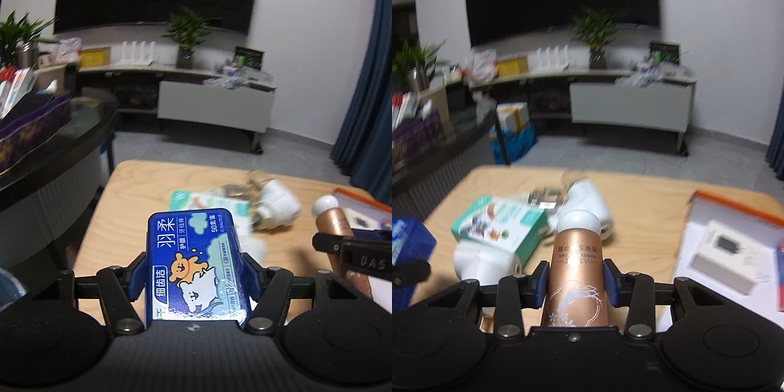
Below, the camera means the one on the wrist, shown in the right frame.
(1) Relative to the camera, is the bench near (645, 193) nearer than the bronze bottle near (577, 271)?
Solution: no
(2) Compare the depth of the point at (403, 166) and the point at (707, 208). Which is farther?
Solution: point at (403, 166)
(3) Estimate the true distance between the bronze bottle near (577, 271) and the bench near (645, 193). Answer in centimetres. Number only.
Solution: 22.6
